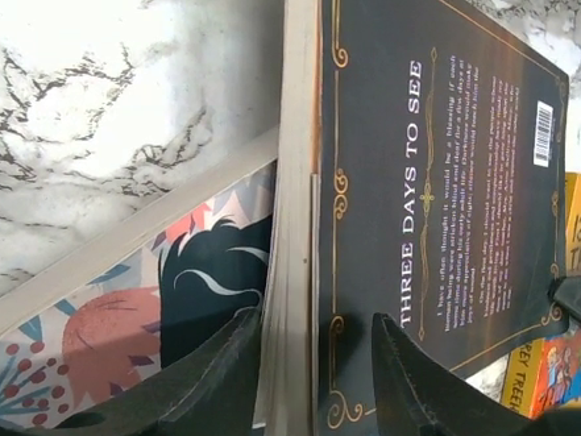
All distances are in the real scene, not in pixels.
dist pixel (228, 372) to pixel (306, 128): 6.7 centimetres
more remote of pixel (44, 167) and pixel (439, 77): Pixel (439, 77)
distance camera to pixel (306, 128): 13.8 centimetres
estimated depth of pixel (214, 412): 9.1 centimetres
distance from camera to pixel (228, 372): 10.2 centimetres
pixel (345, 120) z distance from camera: 14.5 centimetres
